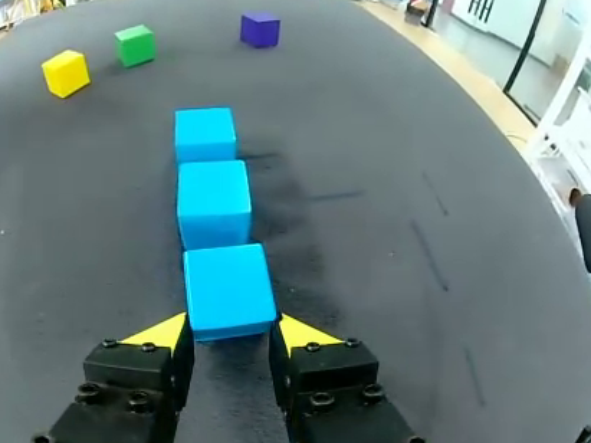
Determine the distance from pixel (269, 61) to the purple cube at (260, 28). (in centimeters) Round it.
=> Straight line: 4 cm.
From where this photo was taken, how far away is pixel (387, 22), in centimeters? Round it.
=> It's 294 cm away.
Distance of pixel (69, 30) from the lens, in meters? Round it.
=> It's 0.27 m away.
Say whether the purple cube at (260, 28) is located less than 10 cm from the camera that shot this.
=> no
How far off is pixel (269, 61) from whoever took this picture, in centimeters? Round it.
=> About 26 cm.
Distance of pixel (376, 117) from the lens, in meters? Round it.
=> Looks like 0.23 m.
